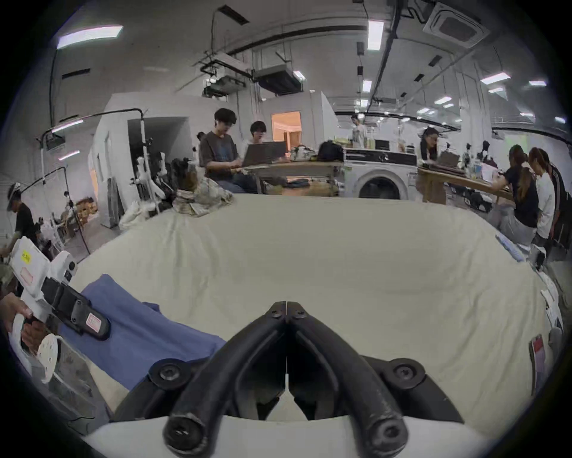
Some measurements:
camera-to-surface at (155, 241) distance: 0.537 meters
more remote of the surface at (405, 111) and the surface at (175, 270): The surface at (405, 111)
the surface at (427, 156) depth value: 1.393 meters
